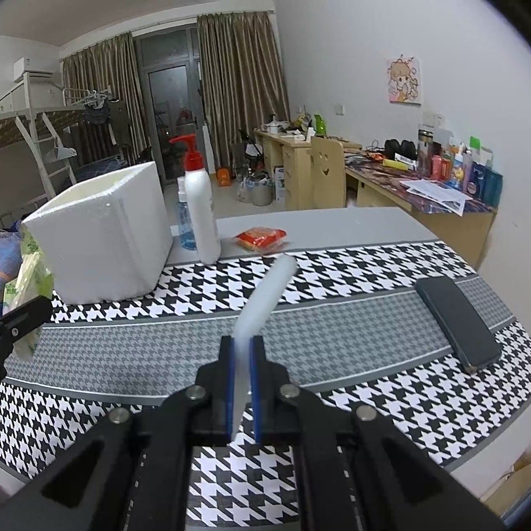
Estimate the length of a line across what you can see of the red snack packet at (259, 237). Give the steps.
Real size ≈ 8.6 cm
Edges: (236, 243), (285, 232)
Size in the image = √((285 - 236)² + (243 - 232)²) = 50 px
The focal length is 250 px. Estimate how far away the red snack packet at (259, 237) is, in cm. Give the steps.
Depth = focal length × real size / size in the image = 250 × 8.6 / 50 = 43.0 cm
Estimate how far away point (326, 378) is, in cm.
21.9
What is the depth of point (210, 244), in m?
0.376
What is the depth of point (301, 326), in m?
0.277
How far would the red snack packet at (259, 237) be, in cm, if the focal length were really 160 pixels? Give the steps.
Depth = focal length × real size / size in the image = 160 × 8.6 / 50 = 27.5 cm
